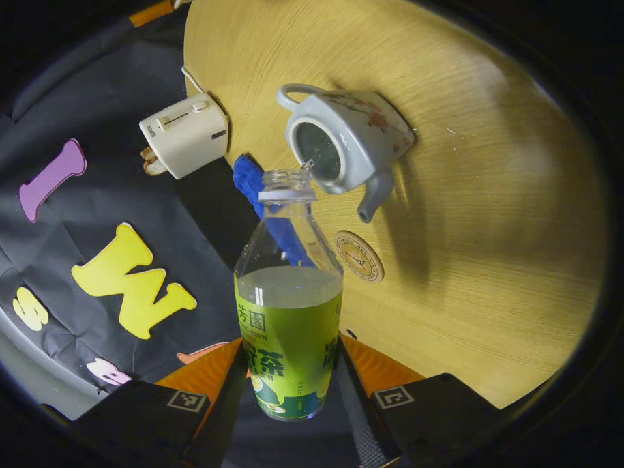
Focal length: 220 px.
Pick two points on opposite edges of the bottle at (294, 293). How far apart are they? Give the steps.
Physical size ~ 5.1 cm
Edge pixels: (236, 300), (341, 289)
Apparent size = sqrt((341 - 236)**2 + (300 - 289)**2) = 106 px
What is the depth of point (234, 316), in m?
0.64
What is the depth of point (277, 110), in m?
0.22
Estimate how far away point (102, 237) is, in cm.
45.4
